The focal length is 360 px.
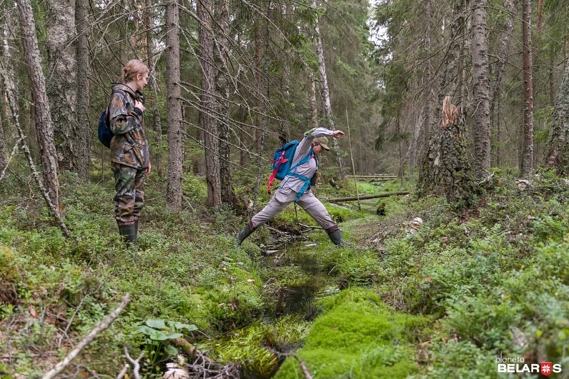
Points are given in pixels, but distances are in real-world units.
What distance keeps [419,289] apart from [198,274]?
106 inches

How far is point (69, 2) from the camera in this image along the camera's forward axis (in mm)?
7527

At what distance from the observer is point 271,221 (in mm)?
9352

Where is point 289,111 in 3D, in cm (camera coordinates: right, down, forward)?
(18, -256, 1171)

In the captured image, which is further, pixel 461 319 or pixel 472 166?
pixel 472 166

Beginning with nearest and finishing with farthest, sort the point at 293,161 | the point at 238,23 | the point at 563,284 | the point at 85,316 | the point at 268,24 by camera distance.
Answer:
the point at 563,284
the point at 85,316
the point at 293,161
the point at 268,24
the point at 238,23

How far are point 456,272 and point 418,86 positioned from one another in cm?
1305

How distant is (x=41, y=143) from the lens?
4.27 m

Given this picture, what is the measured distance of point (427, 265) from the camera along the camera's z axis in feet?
13.5

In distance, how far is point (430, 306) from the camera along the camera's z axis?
3.51m

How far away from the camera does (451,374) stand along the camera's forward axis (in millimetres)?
2322

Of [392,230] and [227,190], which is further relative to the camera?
[227,190]

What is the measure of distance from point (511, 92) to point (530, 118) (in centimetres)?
943

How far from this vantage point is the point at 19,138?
369cm

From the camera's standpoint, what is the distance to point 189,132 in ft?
61.4

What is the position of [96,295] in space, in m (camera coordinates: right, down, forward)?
(-1.72, 0.97, 3.29)

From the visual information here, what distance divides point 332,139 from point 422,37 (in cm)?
845

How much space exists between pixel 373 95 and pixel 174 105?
15844mm

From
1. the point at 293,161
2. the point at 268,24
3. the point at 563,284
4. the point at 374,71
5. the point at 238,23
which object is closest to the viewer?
the point at 563,284

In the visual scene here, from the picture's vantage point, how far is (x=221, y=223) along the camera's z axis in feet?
23.8

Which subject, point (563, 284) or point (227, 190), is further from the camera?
point (227, 190)

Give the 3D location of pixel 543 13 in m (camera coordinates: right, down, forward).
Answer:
(10.08, -6.84, 13.91)

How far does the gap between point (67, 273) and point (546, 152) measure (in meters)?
7.51
